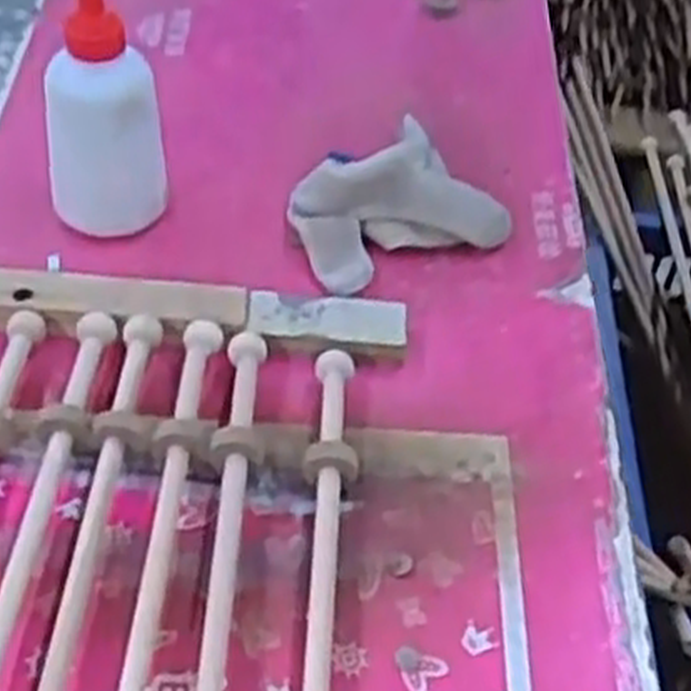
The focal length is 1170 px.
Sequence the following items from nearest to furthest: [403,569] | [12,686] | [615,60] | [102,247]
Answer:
[12,686]
[403,569]
[102,247]
[615,60]

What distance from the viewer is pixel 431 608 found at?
1.634 ft

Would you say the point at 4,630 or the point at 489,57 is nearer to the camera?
the point at 4,630

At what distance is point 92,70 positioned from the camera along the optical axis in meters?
0.59

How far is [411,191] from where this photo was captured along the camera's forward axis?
0.65m

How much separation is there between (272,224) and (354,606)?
0.810 feet

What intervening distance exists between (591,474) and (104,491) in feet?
0.75

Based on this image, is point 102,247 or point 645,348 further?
point 645,348

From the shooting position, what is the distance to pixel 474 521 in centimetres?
53.6

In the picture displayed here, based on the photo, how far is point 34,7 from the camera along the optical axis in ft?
2.67

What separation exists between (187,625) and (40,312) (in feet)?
0.60

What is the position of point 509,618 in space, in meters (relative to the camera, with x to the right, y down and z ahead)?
(0.071, 0.117, 0.499)

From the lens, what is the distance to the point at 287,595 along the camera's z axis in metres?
0.50

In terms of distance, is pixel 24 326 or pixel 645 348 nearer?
pixel 24 326

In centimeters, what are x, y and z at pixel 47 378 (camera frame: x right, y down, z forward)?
(-14.9, 1.6, 59.0)

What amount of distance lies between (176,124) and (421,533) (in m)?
0.30

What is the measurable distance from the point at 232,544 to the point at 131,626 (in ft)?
0.18

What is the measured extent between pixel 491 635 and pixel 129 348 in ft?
0.72

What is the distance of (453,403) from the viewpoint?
1.916 ft

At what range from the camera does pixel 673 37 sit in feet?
5.21

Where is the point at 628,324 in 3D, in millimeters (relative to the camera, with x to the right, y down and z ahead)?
(261, -19, 1076)

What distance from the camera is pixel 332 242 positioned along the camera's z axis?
0.64 metres

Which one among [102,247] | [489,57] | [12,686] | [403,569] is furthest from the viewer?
[489,57]
